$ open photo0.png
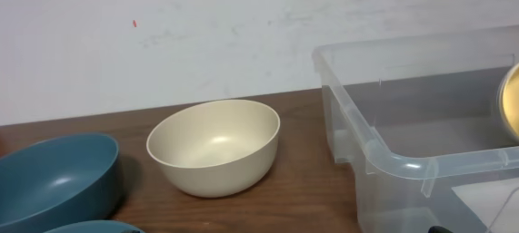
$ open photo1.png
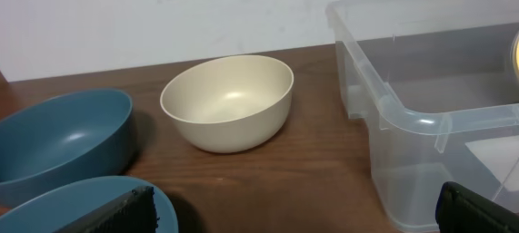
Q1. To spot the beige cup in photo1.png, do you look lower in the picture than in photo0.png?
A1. No.

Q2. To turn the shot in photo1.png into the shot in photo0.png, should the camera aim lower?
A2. No.

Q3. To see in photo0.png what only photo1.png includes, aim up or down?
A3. Down.

